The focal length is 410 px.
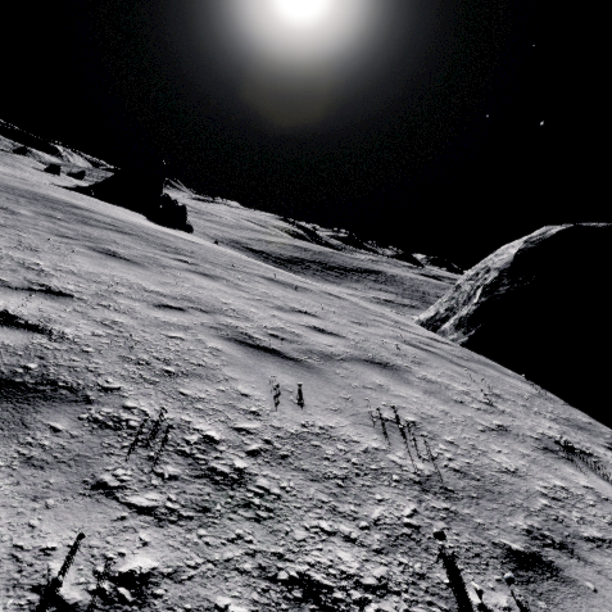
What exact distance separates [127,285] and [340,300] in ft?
20.1

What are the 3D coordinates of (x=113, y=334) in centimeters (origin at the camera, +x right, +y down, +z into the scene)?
(-172, 25, 353)

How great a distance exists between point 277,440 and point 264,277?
7.72 m

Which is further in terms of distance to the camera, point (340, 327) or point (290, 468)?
point (340, 327)

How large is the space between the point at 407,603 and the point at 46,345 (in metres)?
2.77

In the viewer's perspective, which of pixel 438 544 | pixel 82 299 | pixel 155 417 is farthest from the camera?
pixel 82 299

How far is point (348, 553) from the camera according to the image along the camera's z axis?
1.97 m

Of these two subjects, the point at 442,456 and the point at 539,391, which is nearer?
the point at 442,456

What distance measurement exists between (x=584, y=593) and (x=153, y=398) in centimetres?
267

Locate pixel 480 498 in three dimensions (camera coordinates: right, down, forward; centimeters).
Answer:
(117, 130, 291)

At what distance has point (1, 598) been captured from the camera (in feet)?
3.96

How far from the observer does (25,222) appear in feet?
25.6

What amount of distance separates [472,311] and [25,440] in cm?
1107

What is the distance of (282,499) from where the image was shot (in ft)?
7.14

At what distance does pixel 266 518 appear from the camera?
2.00 metres

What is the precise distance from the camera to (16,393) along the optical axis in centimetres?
224

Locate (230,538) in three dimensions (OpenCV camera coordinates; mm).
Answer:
(-337, 1017, 1792)

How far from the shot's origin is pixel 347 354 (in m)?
5.34

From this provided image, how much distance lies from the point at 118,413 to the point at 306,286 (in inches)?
345

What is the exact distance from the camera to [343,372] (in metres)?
4.57

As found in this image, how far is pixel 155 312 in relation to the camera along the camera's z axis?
4.57m

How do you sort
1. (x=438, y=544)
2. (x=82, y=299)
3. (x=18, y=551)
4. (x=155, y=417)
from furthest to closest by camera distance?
(x=82, y=299), (x=155, y=417), (x=438, y=544), (x=18, y=551)

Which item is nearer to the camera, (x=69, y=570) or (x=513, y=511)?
(x=69, y=570)
